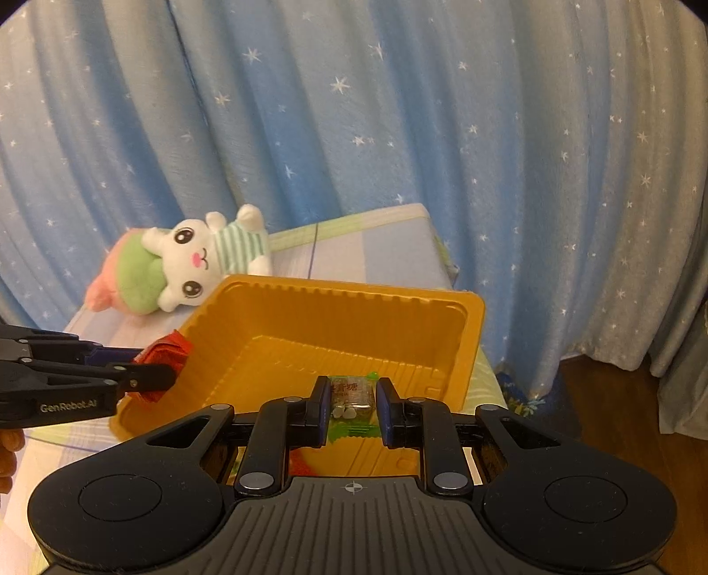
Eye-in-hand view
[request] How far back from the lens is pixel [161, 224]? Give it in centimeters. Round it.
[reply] Roughly 66 cm
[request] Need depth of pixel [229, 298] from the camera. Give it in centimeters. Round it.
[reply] Roughly 35 cm
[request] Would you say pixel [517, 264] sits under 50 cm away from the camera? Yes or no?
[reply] No
